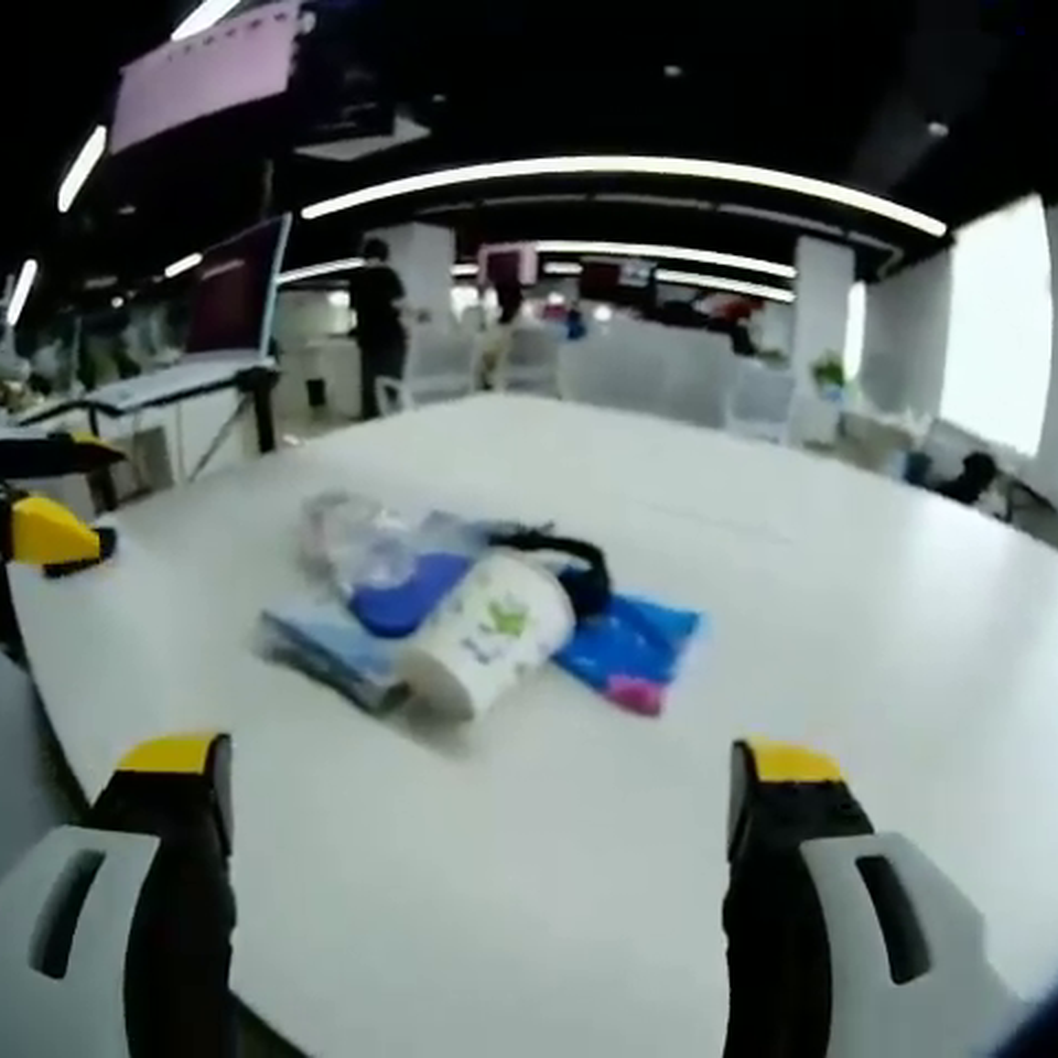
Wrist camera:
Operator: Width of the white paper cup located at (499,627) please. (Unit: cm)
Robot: That'd be about 5.5 cm.
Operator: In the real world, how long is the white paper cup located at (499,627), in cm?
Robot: around 9.5 cm
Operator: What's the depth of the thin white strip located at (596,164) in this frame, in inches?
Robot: I'd say 115.7 in.
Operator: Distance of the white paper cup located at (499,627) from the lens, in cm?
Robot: Around 22.8 cm.
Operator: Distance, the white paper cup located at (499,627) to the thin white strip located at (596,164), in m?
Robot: Best guess: 4.331 m.
